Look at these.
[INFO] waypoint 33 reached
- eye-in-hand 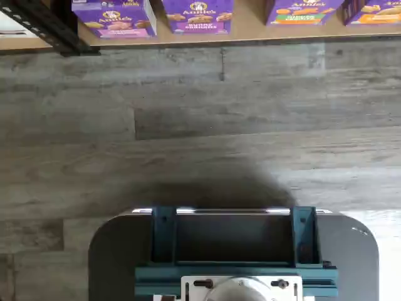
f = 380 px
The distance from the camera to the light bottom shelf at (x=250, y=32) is 91.7 centimeters.
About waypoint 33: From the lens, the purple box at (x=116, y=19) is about 77.4 centimeters away.
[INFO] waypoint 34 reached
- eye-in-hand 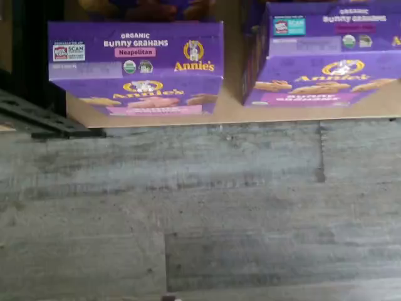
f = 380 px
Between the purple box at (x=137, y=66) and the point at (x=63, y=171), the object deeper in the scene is the point at (x=63, y=171).
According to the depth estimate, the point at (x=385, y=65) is 32.7 centimeters from the camera.
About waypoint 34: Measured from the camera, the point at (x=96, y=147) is 56.4 centimeters away.
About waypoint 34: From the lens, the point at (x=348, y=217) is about 55.3 centimeters away.
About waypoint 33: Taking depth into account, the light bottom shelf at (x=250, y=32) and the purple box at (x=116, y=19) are 32.4 centimeters apart.
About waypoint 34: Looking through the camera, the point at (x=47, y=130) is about 50.0 centimeters away.
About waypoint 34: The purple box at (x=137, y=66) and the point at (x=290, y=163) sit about 33.2 centimeters from each other.
